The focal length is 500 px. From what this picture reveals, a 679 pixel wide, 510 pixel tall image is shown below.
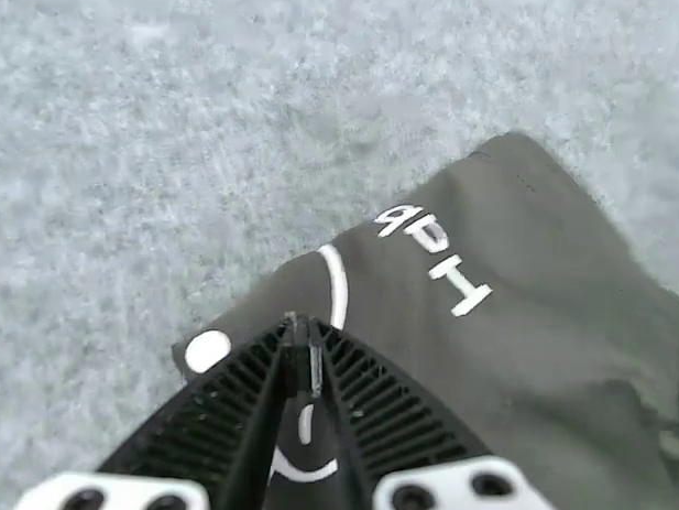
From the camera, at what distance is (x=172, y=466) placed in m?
0.083

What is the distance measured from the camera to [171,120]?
180mm

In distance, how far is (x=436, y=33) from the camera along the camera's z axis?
240 millimetres

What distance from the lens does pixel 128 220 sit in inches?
6.33

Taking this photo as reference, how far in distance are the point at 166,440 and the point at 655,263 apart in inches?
8.56

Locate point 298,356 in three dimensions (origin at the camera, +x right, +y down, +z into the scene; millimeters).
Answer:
(-10, 25, 123)

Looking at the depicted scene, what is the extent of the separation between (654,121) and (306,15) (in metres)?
0.187

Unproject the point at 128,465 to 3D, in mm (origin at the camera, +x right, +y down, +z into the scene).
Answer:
(-35, 35, 82)

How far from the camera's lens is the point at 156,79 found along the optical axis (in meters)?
0.185

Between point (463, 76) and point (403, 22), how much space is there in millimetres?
39

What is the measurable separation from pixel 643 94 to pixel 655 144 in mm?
33

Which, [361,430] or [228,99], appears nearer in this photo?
[361,430]

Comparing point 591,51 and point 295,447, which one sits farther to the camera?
point 591,51

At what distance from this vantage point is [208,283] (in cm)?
16.0

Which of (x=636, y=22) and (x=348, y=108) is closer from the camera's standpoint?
(x=348, y=108)

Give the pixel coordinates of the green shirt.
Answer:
(517, 308)

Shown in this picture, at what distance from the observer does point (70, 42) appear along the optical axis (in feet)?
0.593

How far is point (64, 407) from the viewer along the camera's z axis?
0.135 m
